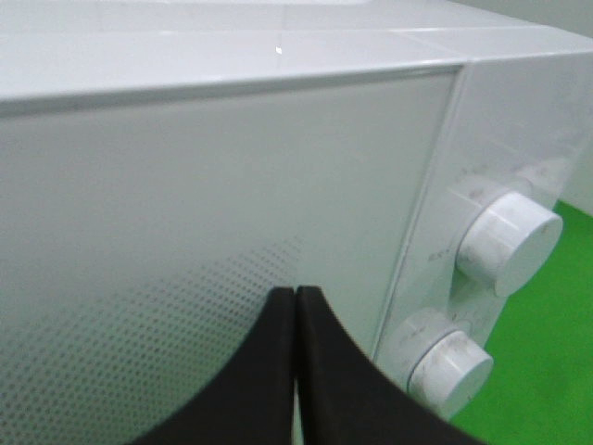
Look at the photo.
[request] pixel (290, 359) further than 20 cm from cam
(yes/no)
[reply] no
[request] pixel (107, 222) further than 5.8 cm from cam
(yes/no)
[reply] yes
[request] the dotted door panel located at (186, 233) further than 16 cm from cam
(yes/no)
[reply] no
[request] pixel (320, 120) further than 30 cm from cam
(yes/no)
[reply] no
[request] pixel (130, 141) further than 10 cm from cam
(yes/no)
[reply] no
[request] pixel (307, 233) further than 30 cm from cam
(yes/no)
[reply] no
